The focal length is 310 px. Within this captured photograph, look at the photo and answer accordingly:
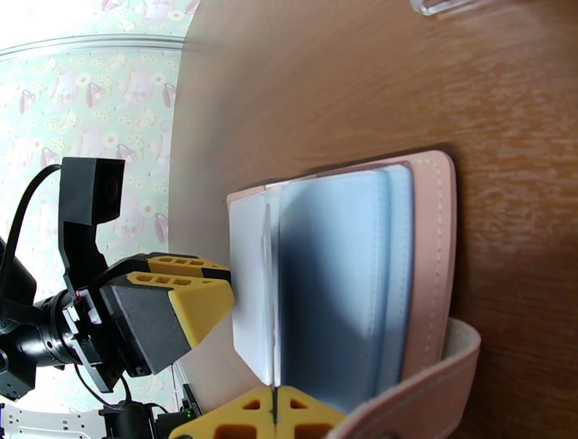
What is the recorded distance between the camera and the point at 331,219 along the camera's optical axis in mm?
102

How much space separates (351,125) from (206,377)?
34.5 cm

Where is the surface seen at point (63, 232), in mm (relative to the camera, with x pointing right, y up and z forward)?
(-139, 4, 152)

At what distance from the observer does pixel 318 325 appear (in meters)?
0.11

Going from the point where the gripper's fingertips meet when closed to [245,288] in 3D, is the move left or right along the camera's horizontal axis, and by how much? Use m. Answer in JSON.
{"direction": "left", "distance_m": 0.023}

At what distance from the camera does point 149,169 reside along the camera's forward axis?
24.57 inches

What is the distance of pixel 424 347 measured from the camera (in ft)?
0.23

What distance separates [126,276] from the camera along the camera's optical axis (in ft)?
0.51

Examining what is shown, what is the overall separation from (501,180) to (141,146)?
69.7cm

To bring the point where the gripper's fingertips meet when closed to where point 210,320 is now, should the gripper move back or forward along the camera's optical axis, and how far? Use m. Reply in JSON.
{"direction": "forward", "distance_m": 0.071}

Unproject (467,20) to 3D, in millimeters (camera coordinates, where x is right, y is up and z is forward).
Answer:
(50, 59, 52)

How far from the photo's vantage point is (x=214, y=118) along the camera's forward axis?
0.884 feet

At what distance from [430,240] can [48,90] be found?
2.651 feet

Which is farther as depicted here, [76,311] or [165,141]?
[165,141]

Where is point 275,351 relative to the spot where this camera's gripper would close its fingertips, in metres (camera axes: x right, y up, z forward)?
(-0.006, -0.005, 0.049)

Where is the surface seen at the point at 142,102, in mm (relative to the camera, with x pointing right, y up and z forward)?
(-329, 317, 598)

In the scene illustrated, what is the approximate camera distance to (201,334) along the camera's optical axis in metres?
0.16

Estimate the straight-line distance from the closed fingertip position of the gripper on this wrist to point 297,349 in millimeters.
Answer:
36

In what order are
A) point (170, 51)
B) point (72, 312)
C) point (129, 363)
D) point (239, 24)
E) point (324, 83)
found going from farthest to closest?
point (170, 51) > point (239, 24) > point (129, 363) > point (72, 312) > point (324, 83)

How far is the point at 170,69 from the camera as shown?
616 mm

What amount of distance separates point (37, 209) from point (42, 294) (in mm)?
196

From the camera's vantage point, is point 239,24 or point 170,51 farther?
point 170,51

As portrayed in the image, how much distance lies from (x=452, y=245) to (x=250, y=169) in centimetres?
14.4

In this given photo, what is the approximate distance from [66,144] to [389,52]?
70.9 cm

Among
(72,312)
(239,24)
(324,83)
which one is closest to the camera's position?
(324,83)

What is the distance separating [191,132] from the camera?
0.38 meters
